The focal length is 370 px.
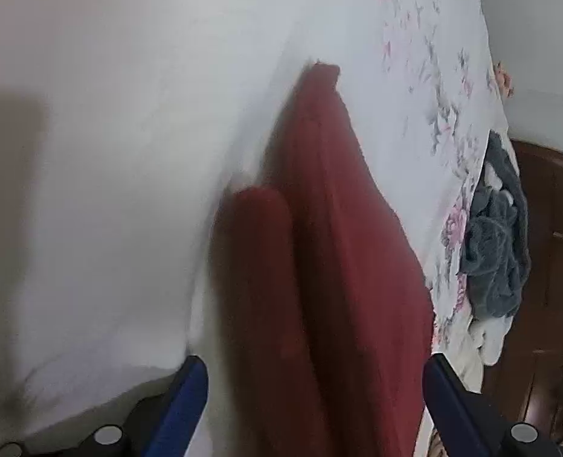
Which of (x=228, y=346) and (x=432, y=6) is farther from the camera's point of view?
(x=432, y=6)

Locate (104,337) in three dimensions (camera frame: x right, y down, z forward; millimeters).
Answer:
(-44, 25, 80)

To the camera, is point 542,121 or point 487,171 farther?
point 542,121

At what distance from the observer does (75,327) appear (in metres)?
0.073

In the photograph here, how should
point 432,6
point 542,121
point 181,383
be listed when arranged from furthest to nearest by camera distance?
1. point 542,121
2. point 432,6
3. point 181,383

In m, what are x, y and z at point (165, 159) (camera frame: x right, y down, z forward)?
(-0.032, -0.019, 0.097)

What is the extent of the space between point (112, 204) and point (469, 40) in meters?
0.880

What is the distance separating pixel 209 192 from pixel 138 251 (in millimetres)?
33

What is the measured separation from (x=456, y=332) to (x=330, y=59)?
0.782m

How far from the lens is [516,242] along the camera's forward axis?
96.3 centimetres

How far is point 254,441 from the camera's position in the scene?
0.136m

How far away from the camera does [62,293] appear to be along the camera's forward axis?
0.070 meters

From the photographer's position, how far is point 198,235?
111 mm

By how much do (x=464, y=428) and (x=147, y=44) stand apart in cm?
12.6

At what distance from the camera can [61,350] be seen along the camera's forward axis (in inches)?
2.78

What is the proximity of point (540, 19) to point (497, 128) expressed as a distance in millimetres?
779

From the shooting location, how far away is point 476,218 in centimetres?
74.5

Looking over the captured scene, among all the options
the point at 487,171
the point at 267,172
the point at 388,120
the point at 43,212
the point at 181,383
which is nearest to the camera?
the point at 43,212

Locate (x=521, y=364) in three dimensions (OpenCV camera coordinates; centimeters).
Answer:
(91.2, 50.8, 111.8)

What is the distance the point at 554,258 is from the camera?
48.62 inches

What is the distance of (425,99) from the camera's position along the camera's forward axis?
1.437 ft

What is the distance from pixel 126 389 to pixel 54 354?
25mm

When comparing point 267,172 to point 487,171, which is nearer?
point 267,172
